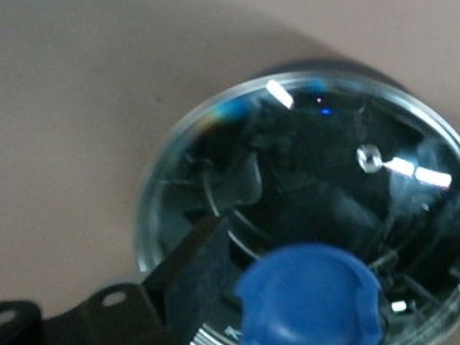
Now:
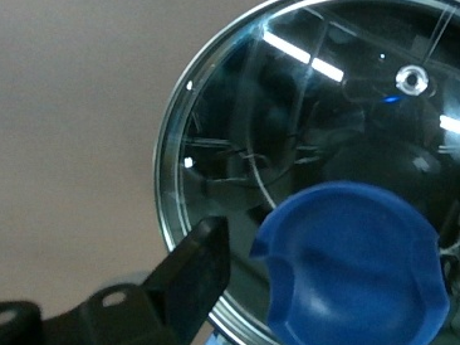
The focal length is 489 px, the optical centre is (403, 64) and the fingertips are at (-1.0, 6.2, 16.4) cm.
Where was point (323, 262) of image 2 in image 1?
[289, 299]
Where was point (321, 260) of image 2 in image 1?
[287, 298]
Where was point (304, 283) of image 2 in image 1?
[273, 314]
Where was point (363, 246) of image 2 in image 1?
[321, 289]
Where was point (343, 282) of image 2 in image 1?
[303, 314]
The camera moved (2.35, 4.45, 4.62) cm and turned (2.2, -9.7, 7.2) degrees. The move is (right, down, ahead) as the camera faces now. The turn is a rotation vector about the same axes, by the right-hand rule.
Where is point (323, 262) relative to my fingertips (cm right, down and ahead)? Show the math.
Match in image 1: (289, 299)
Lens distortion: small
With the camera's turn undone = (289, 299) rotated by (-2.2, 9.7, -7.2) degrees = (403, 325)
Parallax in x = 403 - 323 = 80 px
Pixels from centre = 403 - 403 = 0 px
Depth = (focal length × move right - pixels from centre × move ahead) / parallax = (489 × 2.35 - 0 × 4.62) / 80 = (1149.15 - 0) / 80 = 1149.15 / 80 = 14.4 cm
Right of the camera = (x - centre x) × depth / focal length = (323 - 403) × 14.4 / 489 = -2.4 cm
Down from the camera = (y - centre y) × depth / focal length = (262 - 64) × 14.4 / 489 = 5.8 cm
From the fingertips = (right, down, depth) - fingertips = (-2.4, 5.8, 14.4) - (-1.0, 6.2, 16.4) = (-1.4, -0.4, -2.0) cm
Between the fingers? yes
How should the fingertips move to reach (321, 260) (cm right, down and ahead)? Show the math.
Match in image 1: (287, 298)
Lens distortion: small
With the camera's turn undone = (287, 298) rotated by (-2.2, 9.7, -7.2) degrees = (401, 324)
Parallax in x = 401 - 321 = 80 px
Pixels from centre = 401 - 403 = -2 px
Depth = (focal length × move right - pixels from centre × move ahead) / parallax = (489 × 2.35 - (-2) × 4.62) / 80 = (1149.15 - (-9.24)) / 80 = 1158.39 / 80 = 14.5 cm
Right of the camera = (x - centre x) × depth / focal length = (321 - 403) × 14.5 / 489 = -2.4 cm
Down from the camera = (y - centre y) × depth / focal length = (260 - 64) × 14.5 / 489 = 5.8 cm
From the fingertips = (right, down, depth) - fingertips = (-2.4, 5.8, 14.5) - (-1.0, 6.2, 16.4) = (-1.4, -0.4, -1.9) cm
Between the fingers? yes
